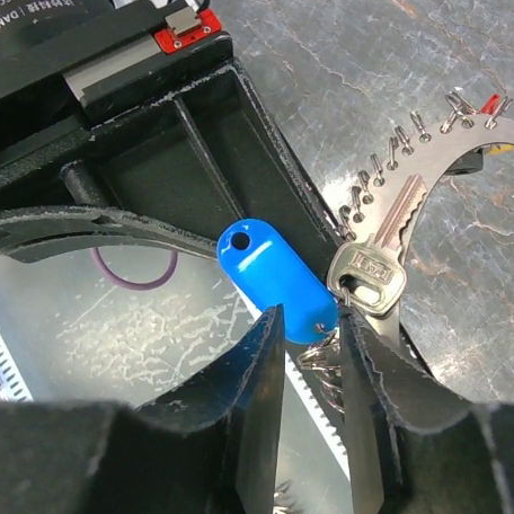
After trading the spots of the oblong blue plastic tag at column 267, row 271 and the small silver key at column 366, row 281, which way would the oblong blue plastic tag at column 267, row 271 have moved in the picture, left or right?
Right
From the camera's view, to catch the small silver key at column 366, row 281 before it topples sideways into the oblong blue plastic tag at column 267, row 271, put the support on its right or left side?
Left
